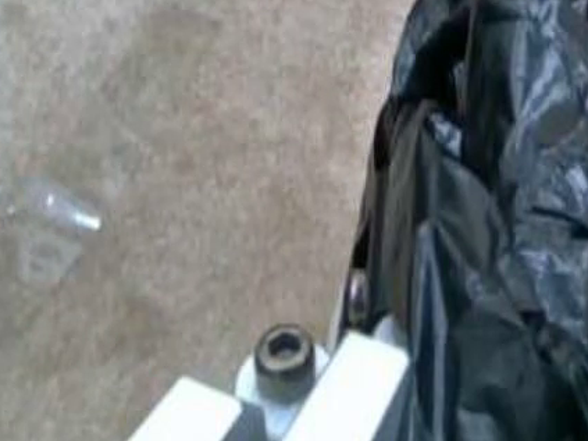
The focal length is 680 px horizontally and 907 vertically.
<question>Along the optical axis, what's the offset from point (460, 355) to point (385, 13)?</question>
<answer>0.534 metres, approximately.</answer>
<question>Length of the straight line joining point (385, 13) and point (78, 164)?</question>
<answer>~0.287 metres</answer>
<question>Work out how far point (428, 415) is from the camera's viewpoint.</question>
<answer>About 0.086 metres from the camera.</answer>
